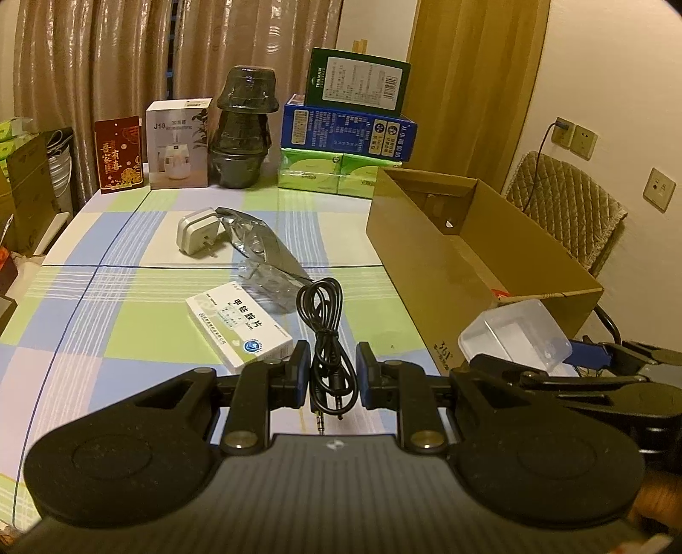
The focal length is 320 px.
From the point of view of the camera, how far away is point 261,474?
0.050 meters

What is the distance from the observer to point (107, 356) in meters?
0.271

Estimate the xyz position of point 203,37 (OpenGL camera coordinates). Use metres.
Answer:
(-0.617, 1.103, -1.101)

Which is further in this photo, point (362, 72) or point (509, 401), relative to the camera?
point (362, 72)

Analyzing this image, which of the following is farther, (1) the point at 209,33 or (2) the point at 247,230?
(1) the point at 209,33

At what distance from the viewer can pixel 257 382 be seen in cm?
8.6

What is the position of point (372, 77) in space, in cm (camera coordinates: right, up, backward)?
(7.2, 37.8, -53.4)

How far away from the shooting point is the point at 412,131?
59.9cm

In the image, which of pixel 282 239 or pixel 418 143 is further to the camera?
pixel 418 143

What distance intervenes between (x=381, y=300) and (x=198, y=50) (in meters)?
1.466

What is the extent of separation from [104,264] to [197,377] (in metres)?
0.427

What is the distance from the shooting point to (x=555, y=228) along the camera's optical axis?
0.755m

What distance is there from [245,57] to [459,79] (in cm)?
101.7

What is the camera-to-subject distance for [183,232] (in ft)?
1.319

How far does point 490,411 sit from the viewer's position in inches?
2.62

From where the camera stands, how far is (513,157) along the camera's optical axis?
952 mm

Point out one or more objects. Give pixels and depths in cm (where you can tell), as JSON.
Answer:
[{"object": "cardboard box", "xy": [448, 256], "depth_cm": 31.1}, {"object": "clear box", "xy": [518, 337]}, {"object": "white plug adapter", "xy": [198, 230], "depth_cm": 41.0}, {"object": "coiled black audio cable", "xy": [324, 324]}, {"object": "red card", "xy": [119, 154], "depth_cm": 50.6}, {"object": "white humidifier carton", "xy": [178, 148], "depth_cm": 54.8}]

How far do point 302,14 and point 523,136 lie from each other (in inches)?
43.90
